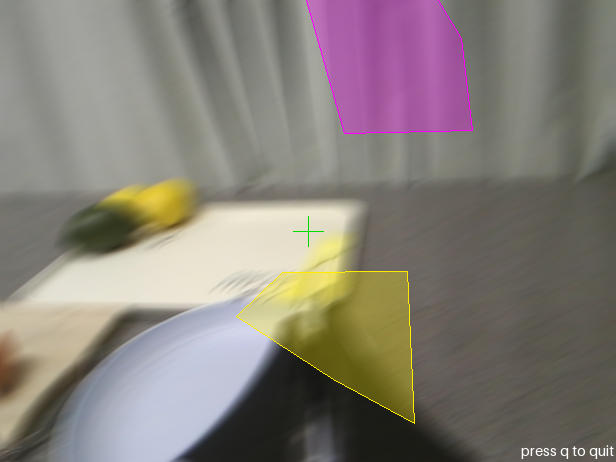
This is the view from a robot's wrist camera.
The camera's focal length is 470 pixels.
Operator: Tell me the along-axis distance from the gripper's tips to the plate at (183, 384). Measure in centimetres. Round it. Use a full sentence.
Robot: For the fingertips to be even with the plate at (183, 384), the arm must advance 23 centimeters.
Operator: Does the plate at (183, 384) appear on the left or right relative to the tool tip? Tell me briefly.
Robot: Measured against the claw, the plate at (183, 384) lies left.
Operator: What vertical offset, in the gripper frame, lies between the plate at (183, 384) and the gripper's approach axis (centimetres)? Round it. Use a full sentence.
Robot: To bring the jaws onto the plate at (183, 384) vertically in the wrist view, the gripper should travel 20 centimeters down.
